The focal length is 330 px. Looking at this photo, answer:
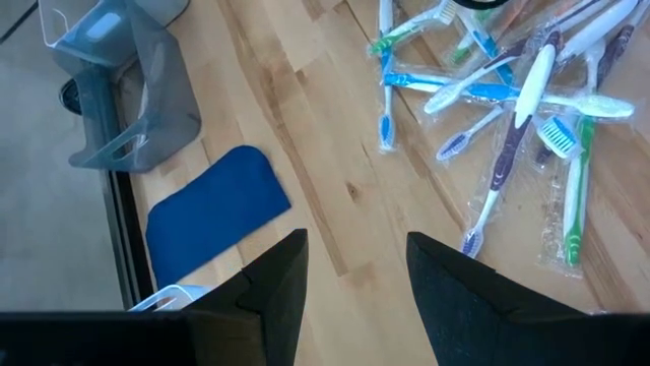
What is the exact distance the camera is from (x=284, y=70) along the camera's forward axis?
0.376m

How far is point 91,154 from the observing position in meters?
0.392

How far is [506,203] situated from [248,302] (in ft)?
0.843

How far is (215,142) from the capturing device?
0.398m

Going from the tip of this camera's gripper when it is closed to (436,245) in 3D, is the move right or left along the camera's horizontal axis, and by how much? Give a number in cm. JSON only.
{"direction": "right", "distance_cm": 2.0}

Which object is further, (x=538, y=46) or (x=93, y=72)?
(x=93, y=72)

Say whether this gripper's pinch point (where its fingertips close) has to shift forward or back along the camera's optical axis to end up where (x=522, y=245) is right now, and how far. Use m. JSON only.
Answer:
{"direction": "forward", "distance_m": 0.145}

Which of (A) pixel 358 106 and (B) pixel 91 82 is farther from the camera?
(B) pixel 91 82

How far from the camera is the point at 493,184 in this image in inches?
10.26

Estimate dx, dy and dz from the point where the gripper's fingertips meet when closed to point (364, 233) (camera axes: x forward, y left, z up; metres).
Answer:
(0.197, -0.023, -0.025)

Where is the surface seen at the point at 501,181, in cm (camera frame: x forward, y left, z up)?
(25.7, -13.6, 0.4)

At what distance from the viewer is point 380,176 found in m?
0.310

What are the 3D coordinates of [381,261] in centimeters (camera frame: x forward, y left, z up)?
(29.6, -4.8, -6.8)

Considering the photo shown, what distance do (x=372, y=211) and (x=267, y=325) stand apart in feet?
0.822

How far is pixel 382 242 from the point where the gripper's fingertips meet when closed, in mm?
196

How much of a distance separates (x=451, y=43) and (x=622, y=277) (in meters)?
0.228

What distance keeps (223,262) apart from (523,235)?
0.957 ft

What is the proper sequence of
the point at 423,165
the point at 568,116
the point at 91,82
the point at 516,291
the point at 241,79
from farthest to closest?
the point at 91,82
the point at 241,79
the point at 423,165
the point at 568,116
the point at 516,291

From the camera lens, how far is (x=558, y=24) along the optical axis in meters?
0.256

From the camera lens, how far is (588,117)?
9.28 inches

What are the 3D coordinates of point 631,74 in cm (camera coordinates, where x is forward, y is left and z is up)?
(24.4, -22.7, 8.3)

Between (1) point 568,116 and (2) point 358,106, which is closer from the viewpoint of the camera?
(1) point 568,116

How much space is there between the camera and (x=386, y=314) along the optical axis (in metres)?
0.286

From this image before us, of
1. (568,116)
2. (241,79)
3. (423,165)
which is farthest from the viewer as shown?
(241,79)

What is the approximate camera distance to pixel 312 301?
12.40 inches

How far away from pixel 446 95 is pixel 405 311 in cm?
18.4

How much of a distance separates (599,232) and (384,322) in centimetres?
17.8
